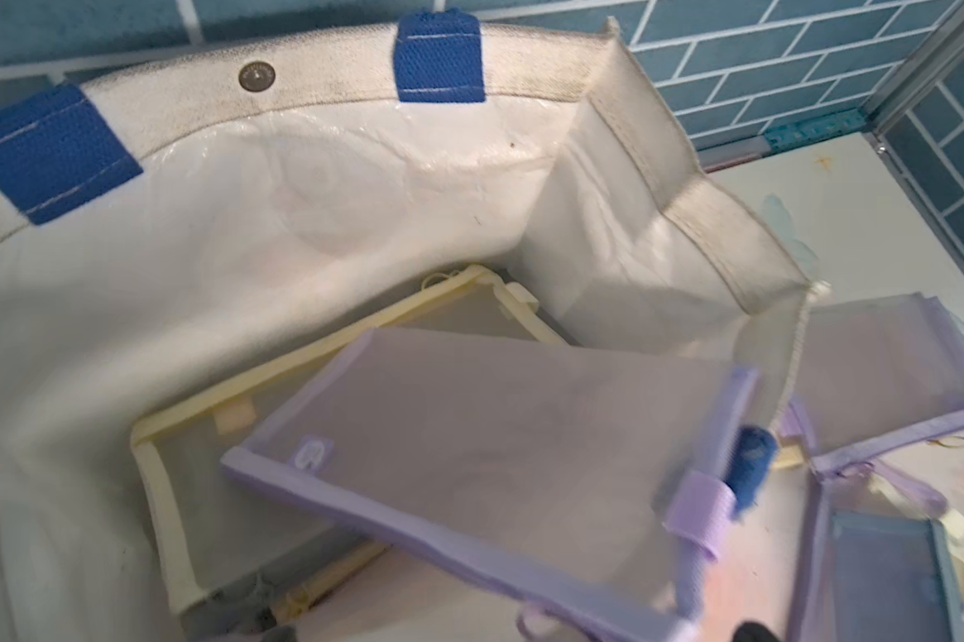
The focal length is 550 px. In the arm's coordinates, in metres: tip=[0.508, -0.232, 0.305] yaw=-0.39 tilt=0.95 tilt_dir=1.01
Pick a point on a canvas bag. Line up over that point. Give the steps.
Canvas bag: at (165, 222)
Spot straight below the gripper: (407, 618)
Error right in the picture: about -0.121 m
Error up in the picture: about 0.137 m
Picture right, in the arm's axes = (cos(yaw), sin(yaw)) = (cos(-0.39), sin(-0.39)) = (0.925, -0.380)
Picture up, in the arm's axes = (-sin(yaw), cos(yaw)) = (0.380, 0.925)
Move = error right * picture right + error up * picture up = -0.121 * (0.925, -0.380) + 0.137 * (0.380, 0.925) = (-0.060, 0.173) m
Goal = tip + move = (0.508, -0.232) + (-0.060, 0.173) = (0.448, -0.059) m
Length of the move = sqrt((-0.060)^2 + 0.173^2) = 0.183 m
Lined up before moving (within 0.02 m)? 0.183 >= 0.02, so no
